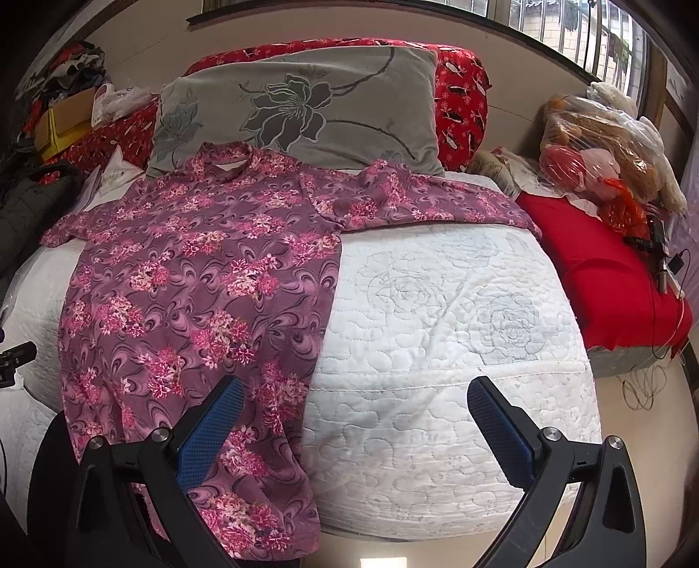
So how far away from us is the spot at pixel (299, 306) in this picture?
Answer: The spot at pixel (299, 306) sits 26.2 cm from the camera.
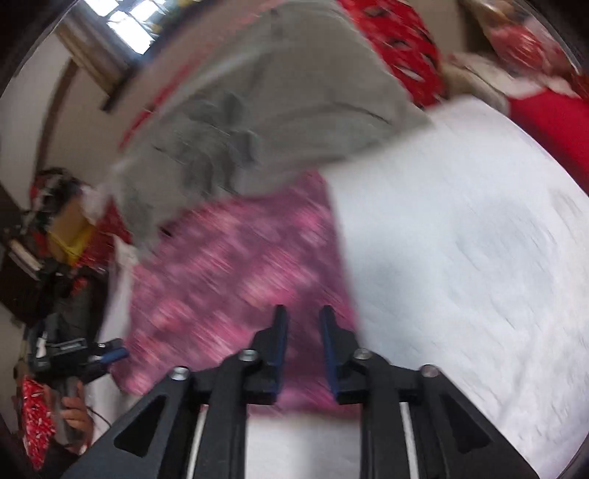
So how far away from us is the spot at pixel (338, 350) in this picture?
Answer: The spot at pixel (338, 350) sits 8.5 cm from the camera.
